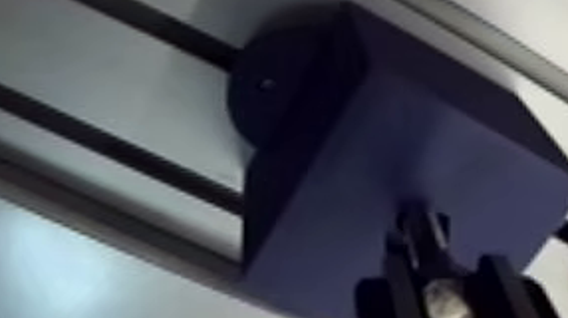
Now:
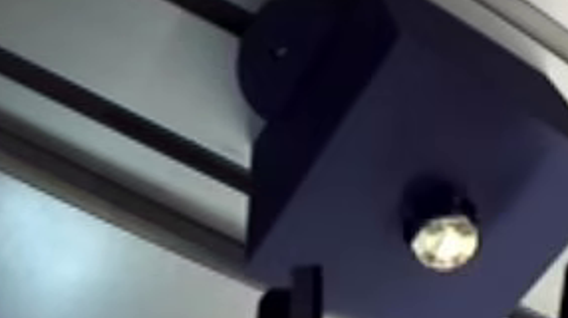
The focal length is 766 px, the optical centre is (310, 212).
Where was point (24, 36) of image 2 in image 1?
[31, 77]
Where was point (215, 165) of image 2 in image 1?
[213, 193]
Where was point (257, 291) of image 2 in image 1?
[255, 308]
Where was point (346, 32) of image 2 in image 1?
[327, 66]
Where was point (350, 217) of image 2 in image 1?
[335, 235]
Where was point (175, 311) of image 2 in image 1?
out of view
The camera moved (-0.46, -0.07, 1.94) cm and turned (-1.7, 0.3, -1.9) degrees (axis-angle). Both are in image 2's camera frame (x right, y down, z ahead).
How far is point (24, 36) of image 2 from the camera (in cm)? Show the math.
In image 1: (31, 77)
Lens distortion: too large to triangulate
Depth ≈ 23.5 cm
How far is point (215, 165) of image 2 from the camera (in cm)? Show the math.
In image 1: (213, 193)
Lens distortion: small
Corrected for the turn = (213, 193) rotated by (1.7, -0.3, 1.9) degrees = (210, 167)
Parallax in x = 210 - 215 = -5 px, too small to triangulate
Depth ≈ 27.1 cm
